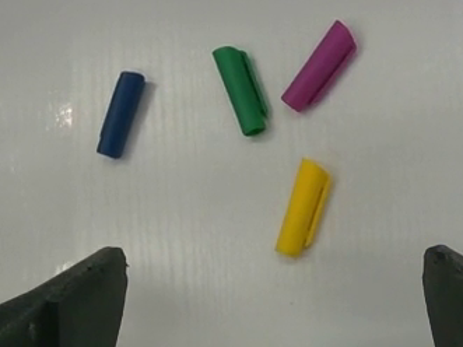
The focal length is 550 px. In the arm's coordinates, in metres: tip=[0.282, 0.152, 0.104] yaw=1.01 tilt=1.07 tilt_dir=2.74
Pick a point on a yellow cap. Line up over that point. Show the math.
Yellow cap: pixel (314, 182)
Spot straight below the gripper: (333, 268)
Gap right in the image ≈ -0.006 m
Gap up in the image ≈ 0.035 m
Image right, in the arm's axes = (cos(yaw), sin(yaw)) = (cos(1.01), sin(1.01)) = (0.532, 0.847)
Image up, in the arm's axes = (-sin(yaw), cos(yaw)) = (-0.847, 0.532)
Move = gap right × image right + gap up × image up = -0.006 × (0.532, 0.847) + 0.035 × (-0.847, 0.532) = (-0.033, 0.014) m
New position = tip + move = (0.282, 0.152) + (-0.033, 0.014) = (0.249, 0.166) m
Length of the move = √((-0.033)² + 0.014²) = 0.036 m
Lined up already (within 0.02 m)? 0.036 ≥ 0.02, so no
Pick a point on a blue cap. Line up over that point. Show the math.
Blue cap: pixel (130, 87)
Spot straight below the gripper: (333, 268)
Gap right in the image ≈ -0.092 m
Gap up in the image ≈ 0.084 m
Image right, in the arm's axes = (cos(yaw), sin(yaw)) = (cos(1.01), sin(1.01)) = (0.532, 0.847)
Image up, in the arm's axes = (-sin(yaw), cos(yaw)) = (-0.847, 0.532)
Move = gap right × image right + gap up × image up = -0.092 × (0.532, 0.847) + 0.084 × (-0.847, 0.532) = (-0.120, -0.033) m
New position = tip + move = (0.282, 0.152) + (-0.120, -0.033) = (0.162, 0.119) m
Length of the move = √((-0.120)² + (-0.033)²) = 0.124 m
Lined up already (within 0.02 m)? 0.124 ≥ 0.02, so no
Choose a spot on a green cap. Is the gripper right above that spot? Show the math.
Green cap: pixel (235, 67)
Spot straight below the gripper: (333, 268)
Gap right in the image ≈ -0.040 m
Gap up in the image ≈ 0.088 m
Image right, in the arm's axes = (cos(yaw), sin(yaw)) = (cos(1.01), sin(1.01)) = (0.532, 0.847)
Image up, in the arm's axes = (-sin(yaw), cos(yaw)) = (-0.847, 0.532)
Move = gap right × image right + gap up × image up = -0.040 × (0.532, 0.847) + 0.088 × (-0.847, 0.532) = (-0.096, 0.013) m
New position = tip + move = (0.282, 0.152) + (-0.096, 0.013) = (0.186, 0.165) m
Length of the move = √((-0.096)² + 0.013²) = 0.097 m
Lined up (within 0.02 m)? 0.097 ≥ 0.02, so no
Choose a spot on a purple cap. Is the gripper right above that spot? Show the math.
Purple cap: pixel (332, 53)
Spot straight below the gripper: (333, 268)
Gap right in the image ≈ 0.003 m
Gap up in the image ≈ 0.091 m
Image right, in the arm's axes = (cos(yaw), sin(yaw)) = (cos(1.01), sin(1.01)) = (0.532, 0.847)
Image up, in the arm's axes = (-sin(yaw), cos(yaw)) = (-0.847, 0.532)
Move = gap right × image right + gap up × image up = 0.003 × (0.532, 0.847) + 0.091 × (-0.847, 0.532) = (-0.075, 0.051) m
New position = tip + move = (0.282, 0.152) + (-0.075, 0.051) = (0.207, 0.203) m
Length of the move = √((-0.075)² + 0.051²) = 0.091 m
Lined up (within 0.02 m)? 0.091 ≥ 0.02, so no
